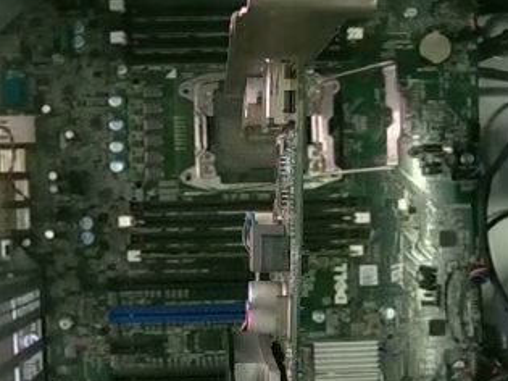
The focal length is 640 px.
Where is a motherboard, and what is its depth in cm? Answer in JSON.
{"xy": [152, 180], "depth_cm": 40.8}
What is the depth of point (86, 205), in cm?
41.0
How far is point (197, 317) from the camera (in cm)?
41.1
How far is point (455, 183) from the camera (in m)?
0.412
